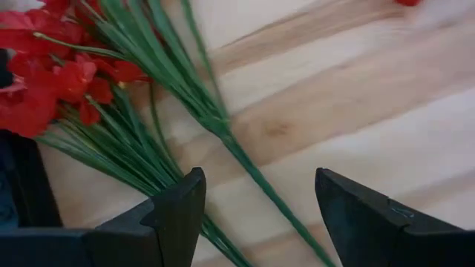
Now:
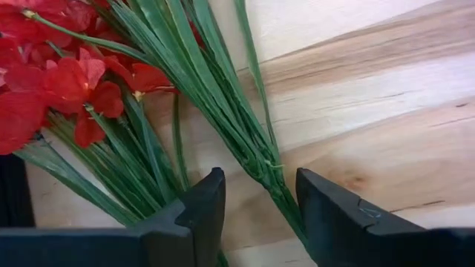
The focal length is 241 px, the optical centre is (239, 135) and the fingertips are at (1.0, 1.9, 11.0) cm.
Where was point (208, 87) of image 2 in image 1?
[170, 72]
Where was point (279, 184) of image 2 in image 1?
[227, 134]
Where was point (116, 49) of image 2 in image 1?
[102, 53]
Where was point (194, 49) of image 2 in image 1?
[157, 47]
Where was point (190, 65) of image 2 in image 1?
[156, 58]
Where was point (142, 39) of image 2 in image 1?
[120, 44]
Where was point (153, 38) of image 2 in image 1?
[128, 42]
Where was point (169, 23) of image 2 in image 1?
[138, 31]
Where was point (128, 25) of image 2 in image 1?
[109, 35]
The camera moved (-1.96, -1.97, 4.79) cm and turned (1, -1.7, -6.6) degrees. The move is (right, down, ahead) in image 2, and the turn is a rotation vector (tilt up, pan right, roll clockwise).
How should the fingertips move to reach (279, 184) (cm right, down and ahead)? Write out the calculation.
Same point in image 1: (227, 134)
Lens distortion: small
Without the rotation = (227, 134) rotated by (-1, 1.7, 6.6) degrees = (234, 137)
Disparity in y = 137 − 184 = -47 px
Pixels from centre = 137 − 135 = 2 px
Depth = (focal length × move down − pixels from centre × move ahead) ÷ disparity = (241 × (-1.97) − 2 × 4.79) ÷ (-47) = (-474.77 − 9.58) ÷ (-47) = -484.35 ÷ (-47) = 10.3 cm
Right of the camera = (x − centre x) × depth ÷ focal length = (279 − 239) × 10.3 ÷ 241 = 1.7 cm
Down from the camera = (y − centre y) × depth ÷ focal length = (184 − 135) × 10.3 ÷ 241 = 2.1 cm
Offset = (right, down, depth) − fingertips = (1.7, 2.1, 10.3) − (1.0, 1.9, 11.0) = (0.7, 0.2, -0.7) cm
Between the fingers? yes
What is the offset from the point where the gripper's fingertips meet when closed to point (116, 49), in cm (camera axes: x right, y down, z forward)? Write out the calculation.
Same point in image 1: (102, 53)
Lens distortion: small
Without the rotation = (102, 53) rotated by (-1, 1.7, 6.6) degrees = (122, 44)
Disparity in x = 122 − 116 = 6 px, too small to triangulate
Depth ≈ 11.3 cm
Right of the camera = (x − centre x) × depth ÷ focal length = (116 − 239) × 11.3 ÷ 241 = -5.8 cm
Down from the camera = (y − centre y) × depth ÷ focal length = (49 − 135) × 11.3 ÷ 241 = -4.0 cm
Offset = (right, down, depth) − fingertips = (-5.8, -4.0, 11.3) − (1.0, 1.9, 11.0) = (-6.8, -5.9, 0.3) cm
Between the fingers? no
